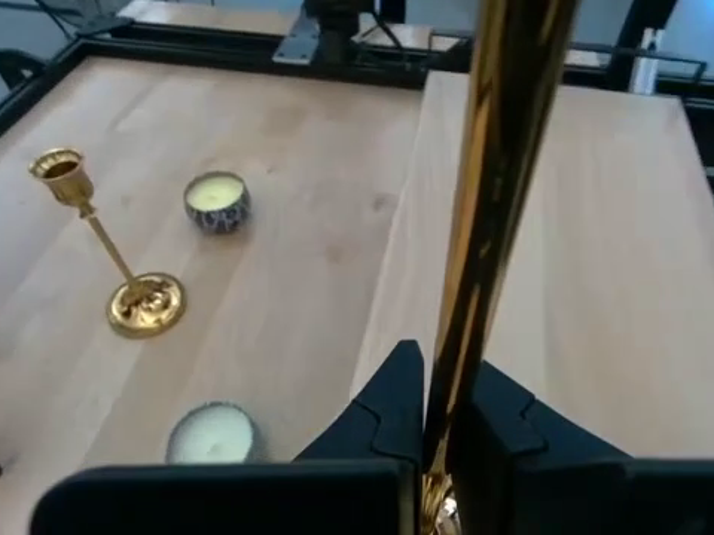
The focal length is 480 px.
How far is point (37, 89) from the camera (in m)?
0.62
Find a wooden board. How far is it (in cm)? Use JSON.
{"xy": [70, 396], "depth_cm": 37.3}
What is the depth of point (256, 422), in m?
0.36
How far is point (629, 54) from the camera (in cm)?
54.1
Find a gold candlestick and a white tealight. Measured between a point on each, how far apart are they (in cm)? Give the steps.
Gold candlestick: at (146, 302), depth ≈ 41.6 cm
White tealight: at (213, 436), depth ≈ 32.5 cm
Difference across the image ≈ 12.3 cm
Depth difference = 41.6 − 32.5 = 9.1 cm
Distance = √(difference across the image² + depth difference²) = √(12.3² + 9.1²) = 15.3 cm
